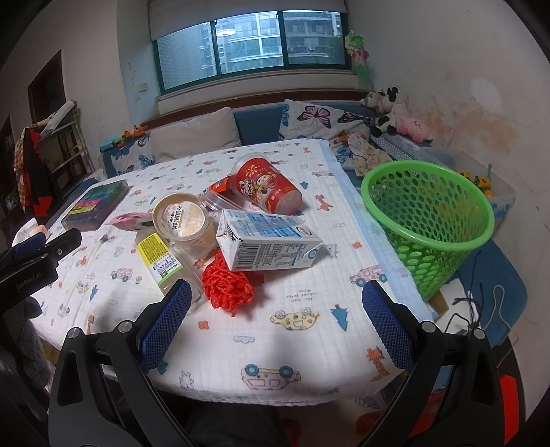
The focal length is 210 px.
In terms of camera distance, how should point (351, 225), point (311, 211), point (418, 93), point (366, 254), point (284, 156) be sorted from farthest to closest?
point (418, 93) → point (284, 156) → point (311, 211) → point (351, 225) → point (366, 254)

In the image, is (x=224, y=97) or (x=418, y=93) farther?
(x=224, y=97)

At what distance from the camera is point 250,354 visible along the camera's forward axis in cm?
18.1

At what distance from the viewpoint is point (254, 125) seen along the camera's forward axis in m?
1.303

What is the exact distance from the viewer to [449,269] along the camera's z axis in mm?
268

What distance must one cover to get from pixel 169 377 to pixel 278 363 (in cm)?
11.9

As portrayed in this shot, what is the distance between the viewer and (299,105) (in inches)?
47.24

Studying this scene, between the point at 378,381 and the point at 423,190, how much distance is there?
1.404ft

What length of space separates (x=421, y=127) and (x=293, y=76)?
1317 millimetres

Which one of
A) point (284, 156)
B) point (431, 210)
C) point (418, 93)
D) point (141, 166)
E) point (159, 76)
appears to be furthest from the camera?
point (159, 76)

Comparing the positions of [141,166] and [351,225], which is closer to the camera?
[351,225]

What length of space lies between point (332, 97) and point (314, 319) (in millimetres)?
1713

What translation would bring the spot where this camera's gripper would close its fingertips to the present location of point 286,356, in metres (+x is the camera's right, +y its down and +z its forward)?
(0.009, 0.094, 0.047)

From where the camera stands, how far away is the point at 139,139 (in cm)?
123.2

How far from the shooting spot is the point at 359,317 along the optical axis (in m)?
0.199

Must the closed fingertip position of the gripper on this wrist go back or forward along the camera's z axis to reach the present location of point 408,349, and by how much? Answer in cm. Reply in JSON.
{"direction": "back", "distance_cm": 7.2}

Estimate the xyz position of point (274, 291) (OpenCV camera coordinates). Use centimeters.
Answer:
(-0.3, 8.1, 24.0)

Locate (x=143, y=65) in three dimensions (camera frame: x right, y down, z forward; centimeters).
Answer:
(-128.8, -152.2, 131.5)

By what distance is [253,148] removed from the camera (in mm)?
669

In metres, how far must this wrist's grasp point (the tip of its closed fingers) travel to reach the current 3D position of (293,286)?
0.122

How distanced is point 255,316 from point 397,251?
237 millimetres

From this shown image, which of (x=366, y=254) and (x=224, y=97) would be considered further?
(x=224, y=97)

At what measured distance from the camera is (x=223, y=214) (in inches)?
9.15

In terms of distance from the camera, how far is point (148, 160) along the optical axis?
1239 mm

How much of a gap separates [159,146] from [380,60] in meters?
1.777

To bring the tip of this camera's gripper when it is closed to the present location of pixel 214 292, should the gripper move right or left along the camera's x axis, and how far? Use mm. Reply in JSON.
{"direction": "left", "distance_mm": 63}

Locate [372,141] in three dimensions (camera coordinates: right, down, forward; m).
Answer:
(0.642, -0.540, 1.244)
